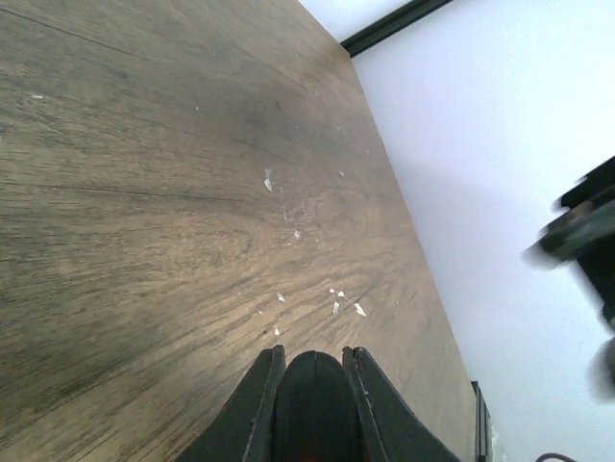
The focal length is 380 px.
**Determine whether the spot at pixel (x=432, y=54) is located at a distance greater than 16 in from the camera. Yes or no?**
yes

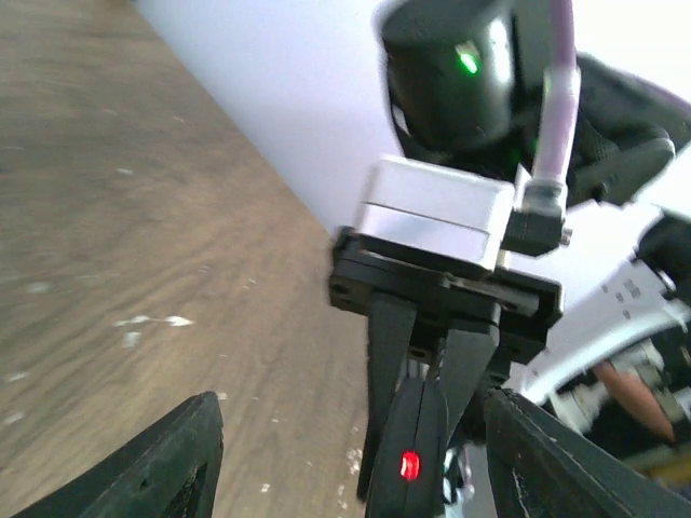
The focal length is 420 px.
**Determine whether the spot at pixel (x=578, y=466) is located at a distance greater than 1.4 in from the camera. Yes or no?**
yes

